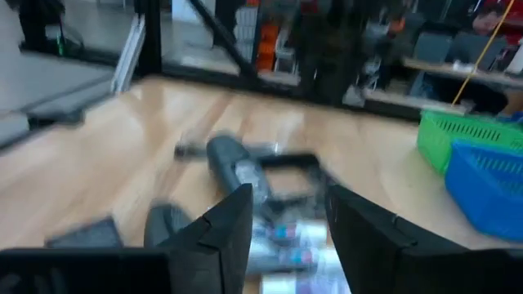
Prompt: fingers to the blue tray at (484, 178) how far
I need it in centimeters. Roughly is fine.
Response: 27

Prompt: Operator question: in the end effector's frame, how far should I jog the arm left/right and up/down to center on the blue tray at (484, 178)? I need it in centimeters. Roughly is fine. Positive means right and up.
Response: [22, -7]

